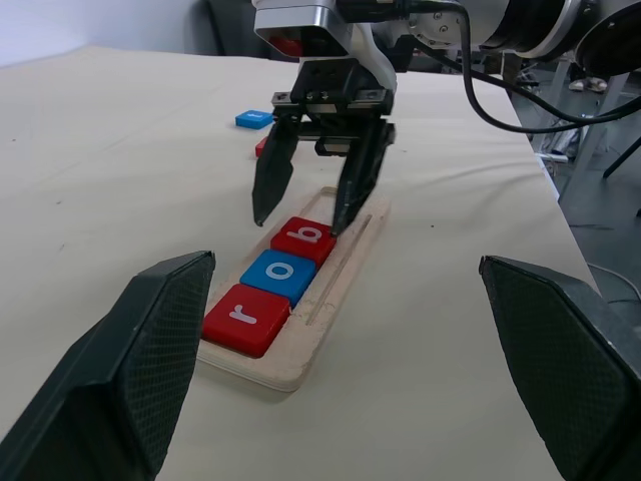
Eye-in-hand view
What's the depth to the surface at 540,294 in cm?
7.5 cm
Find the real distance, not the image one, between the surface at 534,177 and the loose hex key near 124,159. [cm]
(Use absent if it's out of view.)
absent
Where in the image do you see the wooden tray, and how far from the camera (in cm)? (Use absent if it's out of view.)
346,276, 19.6 cm
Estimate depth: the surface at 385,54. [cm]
24.1 cm
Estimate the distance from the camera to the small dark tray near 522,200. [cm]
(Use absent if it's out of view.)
absent
